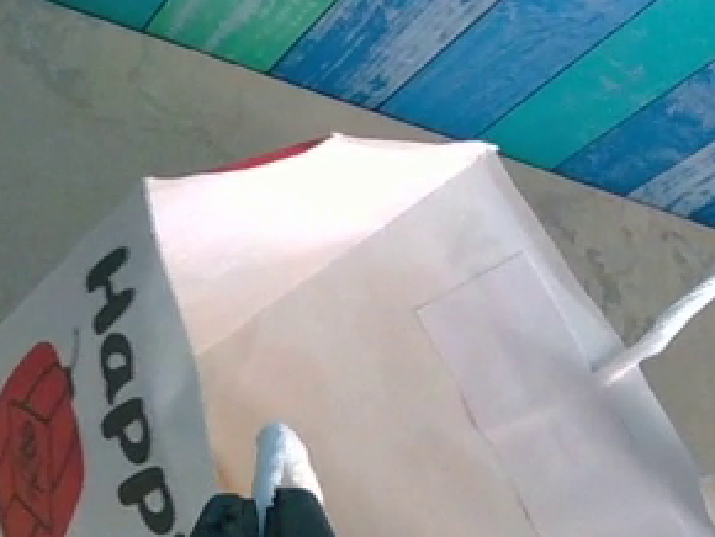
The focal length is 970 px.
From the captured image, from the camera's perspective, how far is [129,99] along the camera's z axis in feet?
1.75

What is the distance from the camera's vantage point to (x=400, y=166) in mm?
238

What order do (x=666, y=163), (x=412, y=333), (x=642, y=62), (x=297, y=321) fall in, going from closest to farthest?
(x=412, y=333) < (x=297, y=321) < (x=642, y=62) < (x=666, y=163)

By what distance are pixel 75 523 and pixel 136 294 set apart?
0.176 ft

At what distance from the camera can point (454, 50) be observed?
0.66m

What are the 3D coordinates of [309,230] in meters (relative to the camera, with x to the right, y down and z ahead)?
(-0.013, -0.010, 0.254)

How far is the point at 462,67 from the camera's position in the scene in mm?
679

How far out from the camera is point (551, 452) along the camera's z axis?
25.4 cm

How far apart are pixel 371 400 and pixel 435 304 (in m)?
0.04

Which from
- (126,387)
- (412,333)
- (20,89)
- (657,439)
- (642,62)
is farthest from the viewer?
(642,62)

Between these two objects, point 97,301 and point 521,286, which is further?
point 521,286

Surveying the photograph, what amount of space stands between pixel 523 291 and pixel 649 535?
64mm

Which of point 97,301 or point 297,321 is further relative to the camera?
point 297,321

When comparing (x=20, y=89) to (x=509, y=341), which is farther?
(x=20, y=89)

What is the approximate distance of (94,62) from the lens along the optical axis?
528mm

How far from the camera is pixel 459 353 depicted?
26.9 cm

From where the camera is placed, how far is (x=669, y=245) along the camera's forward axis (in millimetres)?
859

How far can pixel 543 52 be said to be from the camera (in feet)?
2.22

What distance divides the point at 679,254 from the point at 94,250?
752 millimetres

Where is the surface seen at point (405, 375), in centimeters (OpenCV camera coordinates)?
(1.3, 3.1, 28.5)

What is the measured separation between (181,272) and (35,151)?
0.28 meters

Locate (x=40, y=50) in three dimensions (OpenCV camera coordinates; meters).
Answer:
(-0.174, -0.119, 0.507)

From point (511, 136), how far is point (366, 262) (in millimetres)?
505
